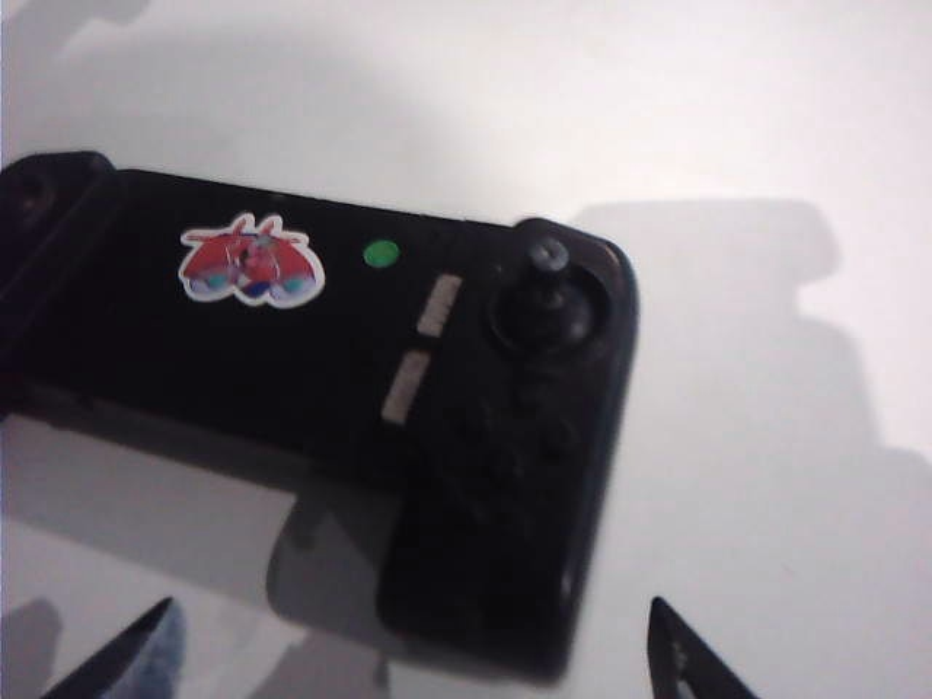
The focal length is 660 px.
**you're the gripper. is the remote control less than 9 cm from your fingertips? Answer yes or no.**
Yes.

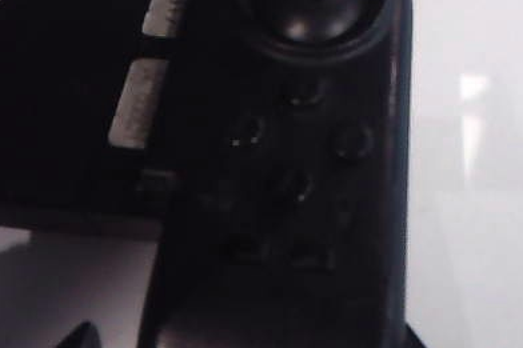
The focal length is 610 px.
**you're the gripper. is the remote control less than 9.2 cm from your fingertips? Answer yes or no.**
Yes.

